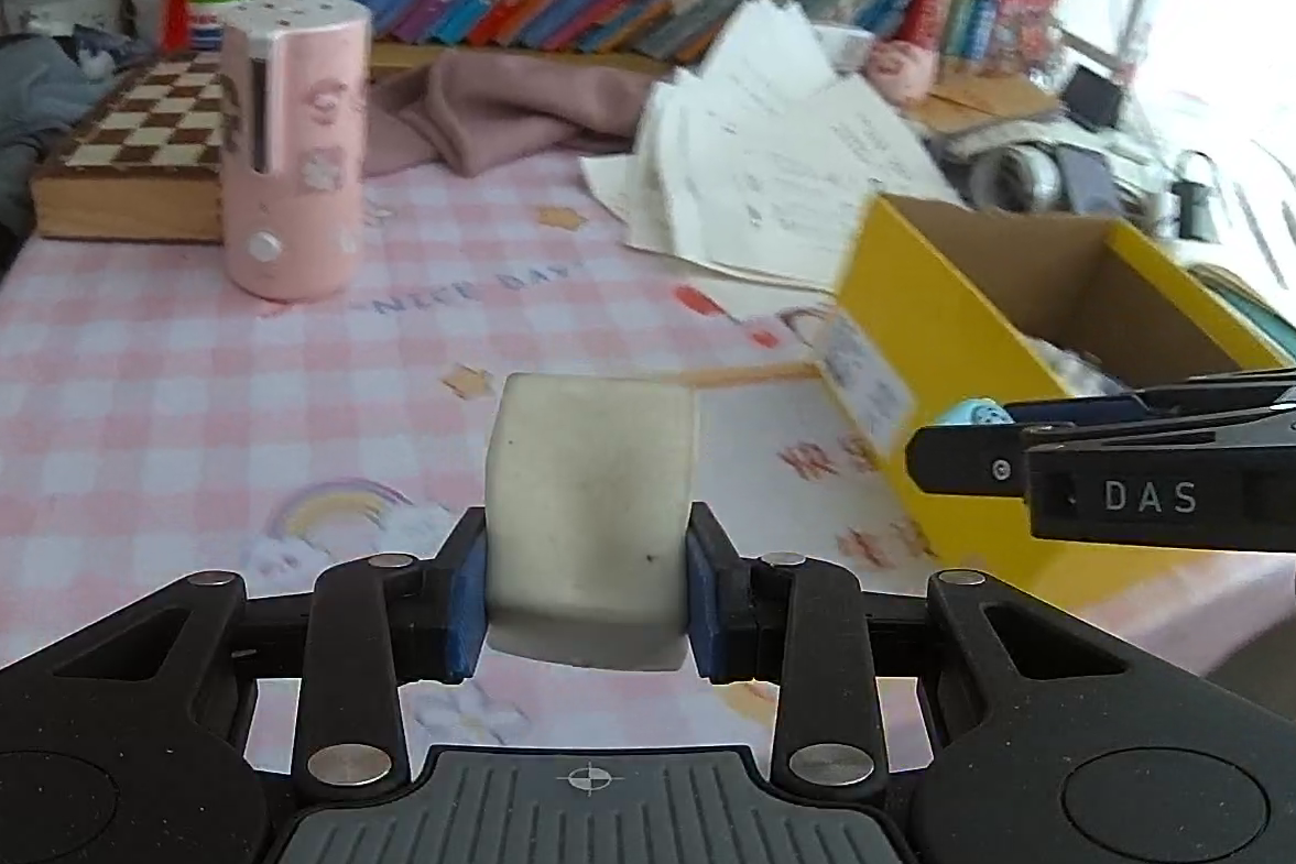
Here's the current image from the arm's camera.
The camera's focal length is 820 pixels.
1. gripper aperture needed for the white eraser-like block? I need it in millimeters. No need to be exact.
Maybe 34mm.
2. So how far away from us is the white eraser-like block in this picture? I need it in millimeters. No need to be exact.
Estimated at 136mm.
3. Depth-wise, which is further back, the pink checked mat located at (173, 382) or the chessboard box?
The chessboard box is the farther one.
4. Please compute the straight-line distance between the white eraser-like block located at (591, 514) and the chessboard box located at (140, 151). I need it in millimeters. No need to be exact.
Around 487mm, point to point.
